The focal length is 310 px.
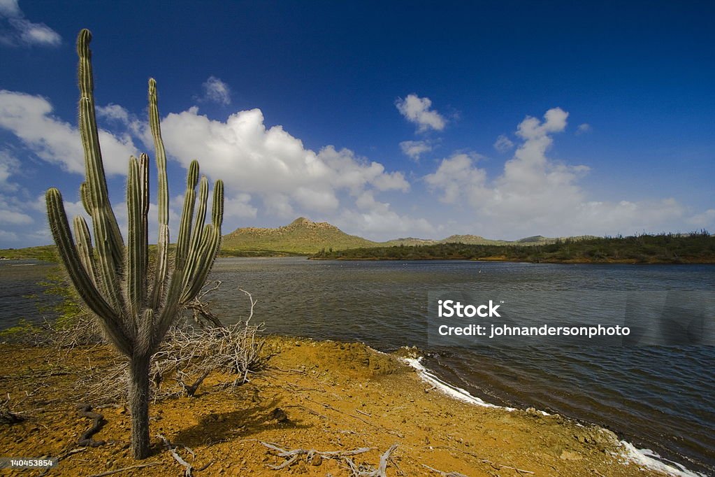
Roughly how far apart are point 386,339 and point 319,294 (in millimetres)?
15326

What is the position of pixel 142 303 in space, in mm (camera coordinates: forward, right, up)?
(3936, -2725, -835)

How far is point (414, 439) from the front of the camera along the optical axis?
5.79 meters

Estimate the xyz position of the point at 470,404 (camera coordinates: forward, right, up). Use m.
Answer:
(8.12, 2.96, -4.36)

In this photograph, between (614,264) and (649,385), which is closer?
(649,385)

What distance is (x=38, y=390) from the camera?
6.46 meters

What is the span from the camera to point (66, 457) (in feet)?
13.0

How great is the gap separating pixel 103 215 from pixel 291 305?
19.7 m

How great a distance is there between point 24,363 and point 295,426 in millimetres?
8879

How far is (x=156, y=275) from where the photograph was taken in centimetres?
417

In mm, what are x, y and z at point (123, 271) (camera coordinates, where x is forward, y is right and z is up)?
(4037, -3039, -429)

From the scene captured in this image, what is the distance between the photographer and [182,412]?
18.1 ft

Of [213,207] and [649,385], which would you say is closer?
[213,207]

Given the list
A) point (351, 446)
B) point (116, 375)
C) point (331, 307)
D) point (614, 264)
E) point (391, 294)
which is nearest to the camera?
point (351, 446)

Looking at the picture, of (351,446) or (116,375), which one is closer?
(351,446)

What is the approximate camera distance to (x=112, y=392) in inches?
230

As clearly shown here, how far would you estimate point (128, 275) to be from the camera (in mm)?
3832

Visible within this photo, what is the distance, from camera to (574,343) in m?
13.5

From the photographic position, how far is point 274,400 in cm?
660

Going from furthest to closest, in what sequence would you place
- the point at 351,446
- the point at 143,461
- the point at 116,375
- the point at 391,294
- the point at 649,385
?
the point at 391,294, the point at 649,385, the point at 116,375, the point at 351,446, the point at 143,461

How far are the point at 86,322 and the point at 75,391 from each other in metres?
4.77

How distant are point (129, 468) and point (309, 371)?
5533mm

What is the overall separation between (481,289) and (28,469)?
105 ft
